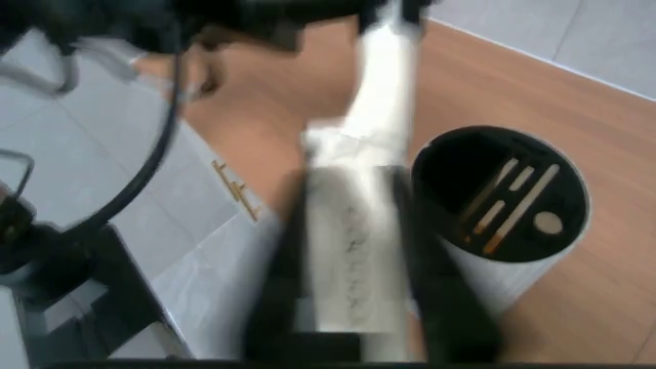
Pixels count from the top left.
Find the distance between point 598,60 and point 217,110. In millimetres, please. Number only. 742
What distance is point 586,272 from the camera at (millimetres)? Number only. 434
distance camera point 217,110
In millimetres, please. Number only. 749
depth of point 620,132
In millimetres, please. Number only. 556
distance from camera to point 188,309 (millimetres)? Number only. 1348
Depth reading at point 598,60 (millimetres)? Number only. 590
Could you figure out which of point 439,38 and point 626,36 is farther away? point 439,38
Point 188,309 is how far from point 620,132 (millimetres)? Number only. 1438
